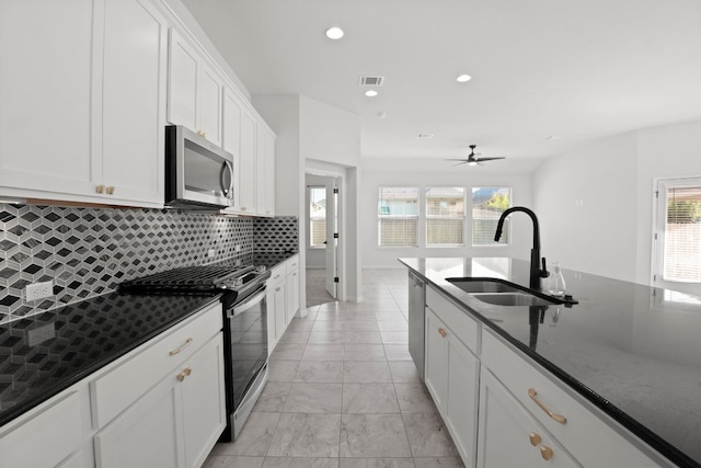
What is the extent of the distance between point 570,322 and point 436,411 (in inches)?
53.5

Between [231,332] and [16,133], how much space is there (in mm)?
1236

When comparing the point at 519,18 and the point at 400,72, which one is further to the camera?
the point at 400,72

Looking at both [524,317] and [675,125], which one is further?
[675,125]

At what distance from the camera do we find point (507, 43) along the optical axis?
2803mm

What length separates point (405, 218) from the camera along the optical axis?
8.56 m

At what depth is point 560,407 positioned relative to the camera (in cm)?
79

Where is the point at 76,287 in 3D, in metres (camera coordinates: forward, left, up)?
(1.46, 1.38, -0.27)

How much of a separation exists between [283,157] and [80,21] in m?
2.91

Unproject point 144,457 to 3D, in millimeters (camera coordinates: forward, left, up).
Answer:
(1054, 749, -811)

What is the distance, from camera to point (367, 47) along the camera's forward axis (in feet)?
9.43

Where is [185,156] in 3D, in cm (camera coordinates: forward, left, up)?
(176, 100, 47)

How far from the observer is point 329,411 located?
6.73 feet

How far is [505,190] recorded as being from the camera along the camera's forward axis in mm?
8781

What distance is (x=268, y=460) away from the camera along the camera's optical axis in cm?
162

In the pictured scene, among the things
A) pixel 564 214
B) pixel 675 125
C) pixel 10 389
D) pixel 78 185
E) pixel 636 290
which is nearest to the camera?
pixel 10 389

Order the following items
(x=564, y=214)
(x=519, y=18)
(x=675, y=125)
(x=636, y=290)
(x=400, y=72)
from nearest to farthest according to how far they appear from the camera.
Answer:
(x=636, y=290), (x=519, y=18), (x=400, y=72), (x=675, y=125), (x=564, y=214)

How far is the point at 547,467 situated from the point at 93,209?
2.27 metres

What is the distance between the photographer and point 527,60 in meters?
3.11

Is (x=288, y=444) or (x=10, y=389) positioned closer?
(x=10, y=389)

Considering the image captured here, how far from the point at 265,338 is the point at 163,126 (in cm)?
162

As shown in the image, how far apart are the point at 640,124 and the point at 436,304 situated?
238 inches

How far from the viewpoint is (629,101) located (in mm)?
4152
